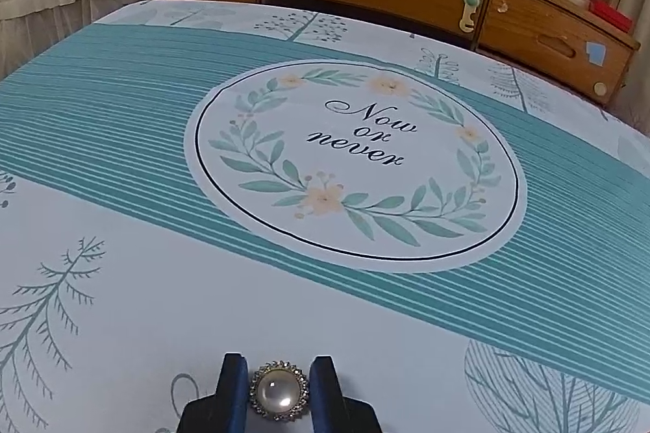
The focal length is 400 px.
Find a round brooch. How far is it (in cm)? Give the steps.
Pixel: (278, 394)
Edge pixels: (278, 361), (278, 420)
Size in pixels = 420 - 361 = 59 px
True size ≈ 1.9 cm
Depth = focal length * true size / size in pixels = 400 * 1.9 / 59 = 12.9 cm
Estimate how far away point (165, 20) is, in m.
0.34
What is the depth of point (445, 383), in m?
0.13
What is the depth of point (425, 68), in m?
0.28
